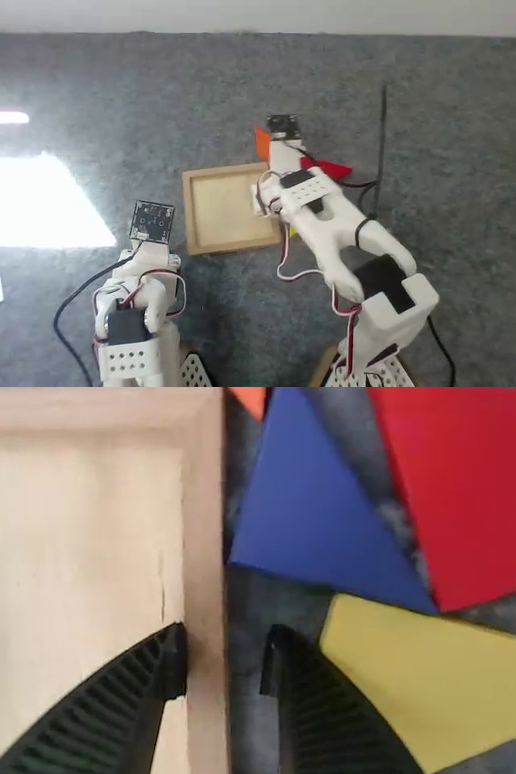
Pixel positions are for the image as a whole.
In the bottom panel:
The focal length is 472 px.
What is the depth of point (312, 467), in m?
0.108
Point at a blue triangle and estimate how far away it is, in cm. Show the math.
Position in the image: (317, 514)
Opposite edges: (239, 564), (362, 487)
Span in pixels = sqrt((362 - 239)^2 + (564 - 487)^2) = 145 px
True span: about 3.3 cm
Depth = focal length * true span / span in pixels = 472 * 3.3 / 145 = 10.7 cm
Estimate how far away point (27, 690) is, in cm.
13.6
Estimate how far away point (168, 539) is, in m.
0.124
